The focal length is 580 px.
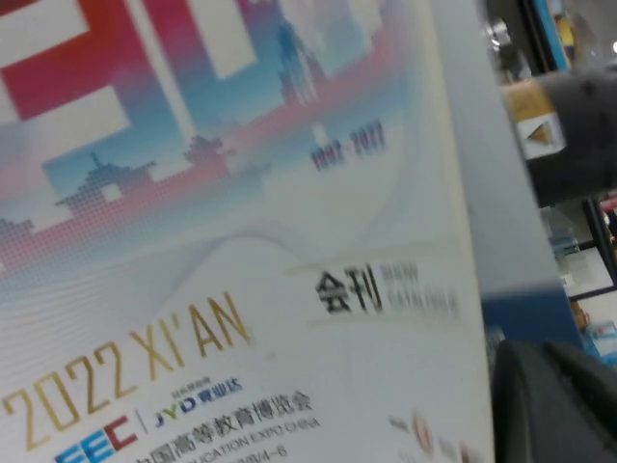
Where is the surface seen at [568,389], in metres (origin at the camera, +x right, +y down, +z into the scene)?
(0.041, 0.023, 0.092)

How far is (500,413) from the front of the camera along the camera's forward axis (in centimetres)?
10.3

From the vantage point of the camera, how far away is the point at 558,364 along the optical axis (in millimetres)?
100

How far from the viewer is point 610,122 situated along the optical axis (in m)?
0.24

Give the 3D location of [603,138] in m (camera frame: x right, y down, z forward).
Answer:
(0.125, -0.042, 0.246)

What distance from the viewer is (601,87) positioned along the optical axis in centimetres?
24.9

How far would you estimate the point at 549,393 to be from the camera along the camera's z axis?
0.09m

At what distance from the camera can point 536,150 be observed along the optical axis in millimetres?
252

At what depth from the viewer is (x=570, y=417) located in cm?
8.3

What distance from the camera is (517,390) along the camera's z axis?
94 millimetres

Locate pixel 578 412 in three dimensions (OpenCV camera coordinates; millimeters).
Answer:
(40, 25, 85)

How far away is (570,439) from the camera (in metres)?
0.08
